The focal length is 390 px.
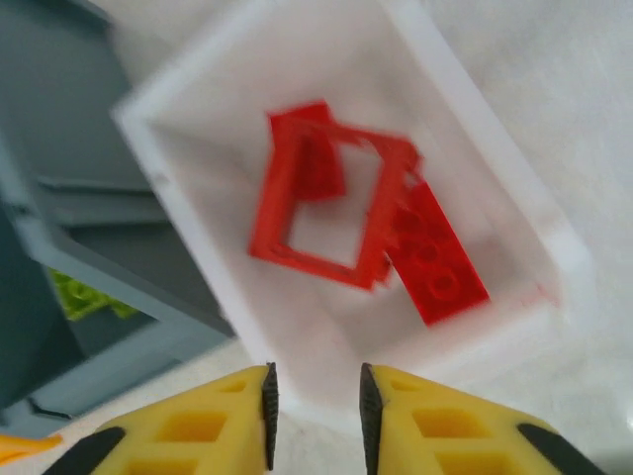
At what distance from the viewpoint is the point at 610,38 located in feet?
0.580

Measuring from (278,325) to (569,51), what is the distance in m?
0.185

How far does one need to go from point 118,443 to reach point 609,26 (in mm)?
240

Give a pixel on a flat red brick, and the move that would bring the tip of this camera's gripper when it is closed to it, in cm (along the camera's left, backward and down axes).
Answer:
(435, 262), offset (-5.6, -8.7, -2.4)

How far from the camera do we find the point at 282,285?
186 millimetres

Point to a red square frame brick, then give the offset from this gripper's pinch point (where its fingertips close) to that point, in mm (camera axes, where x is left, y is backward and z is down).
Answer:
[326,198], offset (-6, -110, -56)

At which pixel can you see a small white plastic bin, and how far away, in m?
[499,173], 0.124 m

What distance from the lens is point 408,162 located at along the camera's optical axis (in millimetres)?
152

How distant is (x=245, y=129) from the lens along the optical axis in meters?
0.209

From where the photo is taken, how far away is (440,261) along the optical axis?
0.588ft

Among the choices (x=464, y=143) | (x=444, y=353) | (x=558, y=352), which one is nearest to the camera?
(x=464, y=143)

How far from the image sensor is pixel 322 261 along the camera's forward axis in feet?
0.537

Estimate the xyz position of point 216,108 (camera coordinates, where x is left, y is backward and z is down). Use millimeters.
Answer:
(43, -173, -58)

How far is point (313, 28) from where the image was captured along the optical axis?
15.8 cm

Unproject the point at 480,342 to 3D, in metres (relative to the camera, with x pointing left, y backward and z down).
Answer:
(-0.070, -0.160, 0.043)

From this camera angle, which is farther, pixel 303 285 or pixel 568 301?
pixel 303 285

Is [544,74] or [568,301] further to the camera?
[544,74]

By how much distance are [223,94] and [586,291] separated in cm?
16.0

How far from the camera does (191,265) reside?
19.5cm

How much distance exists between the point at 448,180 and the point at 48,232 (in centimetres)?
17.6
